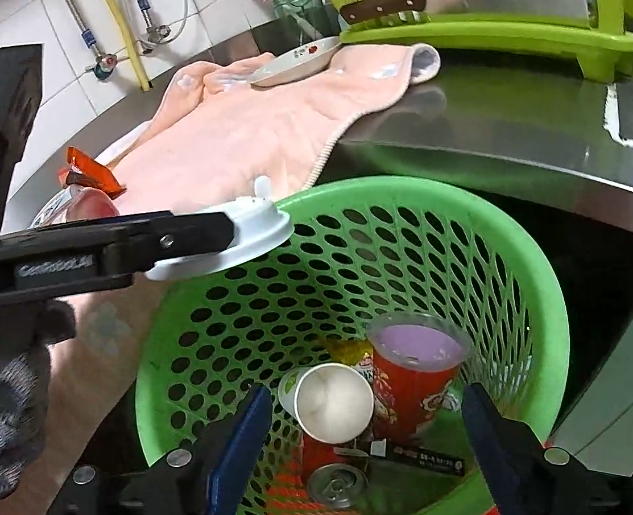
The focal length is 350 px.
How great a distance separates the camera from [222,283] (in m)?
0.289

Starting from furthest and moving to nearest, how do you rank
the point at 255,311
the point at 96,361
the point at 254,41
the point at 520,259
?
the point at 254,41 → the point at 255,311 → the point at 96,361 → the point at 520,259

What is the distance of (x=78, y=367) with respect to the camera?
0.212 metres

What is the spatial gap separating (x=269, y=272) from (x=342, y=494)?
0.207 metres

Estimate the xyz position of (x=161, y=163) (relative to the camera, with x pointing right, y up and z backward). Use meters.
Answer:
(-0.215, 0.132, -0.438)

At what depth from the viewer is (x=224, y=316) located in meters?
0.293

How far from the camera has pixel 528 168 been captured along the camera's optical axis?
0.189m

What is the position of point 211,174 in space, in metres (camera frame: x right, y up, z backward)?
(-0.100, 0.078, -0.315)

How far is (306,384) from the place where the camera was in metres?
0.288

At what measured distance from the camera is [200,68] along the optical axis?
2.238 feet

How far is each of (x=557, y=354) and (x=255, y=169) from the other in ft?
0.894

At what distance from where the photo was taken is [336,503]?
25.0 centimetres

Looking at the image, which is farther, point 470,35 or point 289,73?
point 289,73

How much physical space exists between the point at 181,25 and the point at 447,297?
0.803m

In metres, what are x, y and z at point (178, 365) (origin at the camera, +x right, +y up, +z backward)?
(-0.106, -0.077, -0.241)

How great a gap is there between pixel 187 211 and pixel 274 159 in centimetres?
9.1

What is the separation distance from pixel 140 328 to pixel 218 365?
0.244 feet

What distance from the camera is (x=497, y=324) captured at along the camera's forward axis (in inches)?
8.71

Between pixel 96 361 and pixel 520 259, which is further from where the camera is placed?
pixel 96 361

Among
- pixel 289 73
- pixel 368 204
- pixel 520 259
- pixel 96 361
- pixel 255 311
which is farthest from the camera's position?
pixel 289 73

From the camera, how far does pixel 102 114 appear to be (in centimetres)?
59.0

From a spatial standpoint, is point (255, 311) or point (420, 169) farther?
point (255, 311)

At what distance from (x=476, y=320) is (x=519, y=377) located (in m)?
0.099
